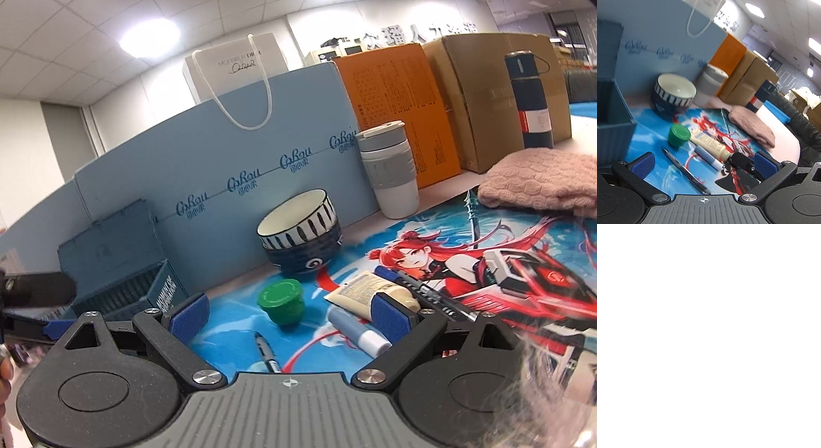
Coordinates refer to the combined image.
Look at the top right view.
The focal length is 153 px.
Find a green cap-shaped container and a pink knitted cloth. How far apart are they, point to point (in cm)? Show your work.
Green cap-shaped container: pixel (678, 134), depth ≈ 31.0 cm
Pink knitted cloth: pixel (751, 128), depth ≈ 58.6 cm
Difference across the image ≈ 23.9 cm
Depth difference = 58.6 − 31.0 = 27.6 cm
Total distance = √(difference across the image² + depth difference²) = √(23.9² + 27.6²) = 36.5 cm
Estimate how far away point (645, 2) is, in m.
0.21
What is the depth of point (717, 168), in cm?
34.0
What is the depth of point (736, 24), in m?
5.04
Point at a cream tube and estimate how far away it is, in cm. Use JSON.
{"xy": [709, 142], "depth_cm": 37.0}
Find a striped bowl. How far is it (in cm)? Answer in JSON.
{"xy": [674, 95], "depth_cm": 35.0}
